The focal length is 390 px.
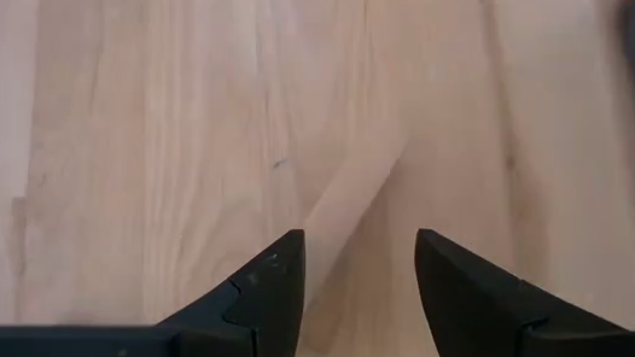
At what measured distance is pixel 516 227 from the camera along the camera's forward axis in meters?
0.140

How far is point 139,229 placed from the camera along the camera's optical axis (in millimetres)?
147

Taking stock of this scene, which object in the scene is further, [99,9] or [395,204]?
[99,9]

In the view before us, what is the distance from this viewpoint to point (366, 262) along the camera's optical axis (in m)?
0.140

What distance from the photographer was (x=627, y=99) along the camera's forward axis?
0.145 meters

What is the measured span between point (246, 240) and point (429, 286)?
0.234ft

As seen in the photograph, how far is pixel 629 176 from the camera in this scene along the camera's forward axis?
5.53 inches

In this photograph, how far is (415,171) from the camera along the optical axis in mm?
145

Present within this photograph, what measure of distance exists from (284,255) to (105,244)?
93 millimetres

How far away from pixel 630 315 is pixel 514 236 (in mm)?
47

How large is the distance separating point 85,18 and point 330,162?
11.8 centimetres

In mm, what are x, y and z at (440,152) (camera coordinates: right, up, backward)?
(46, 10, -146)

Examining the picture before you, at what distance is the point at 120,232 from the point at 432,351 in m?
0.122

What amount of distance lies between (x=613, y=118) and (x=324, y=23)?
0.117m

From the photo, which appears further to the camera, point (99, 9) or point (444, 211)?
point (99, 9)

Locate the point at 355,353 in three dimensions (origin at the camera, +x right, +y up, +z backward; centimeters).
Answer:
(1.3, -6.2, -13.5)

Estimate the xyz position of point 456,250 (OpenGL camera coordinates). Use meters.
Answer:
(0.032, -0.017, -0.089)

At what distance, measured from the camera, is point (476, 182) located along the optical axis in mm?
143

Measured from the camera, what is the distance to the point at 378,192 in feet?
0.474

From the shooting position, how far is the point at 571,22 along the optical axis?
0.498 ft
